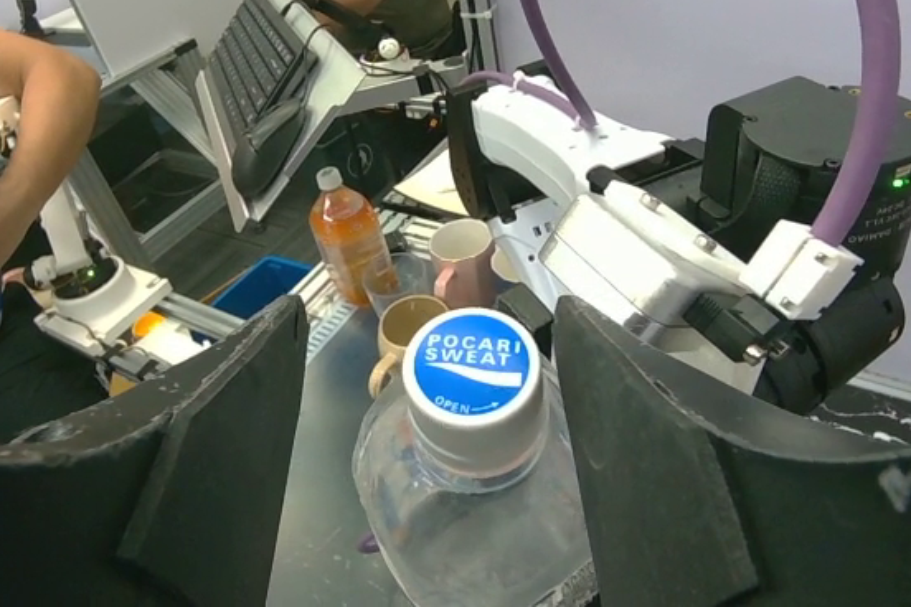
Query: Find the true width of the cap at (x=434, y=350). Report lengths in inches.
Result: It's about 1.1 inches across.
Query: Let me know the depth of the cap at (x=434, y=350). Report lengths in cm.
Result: Estimated at 13.6 centimetres.
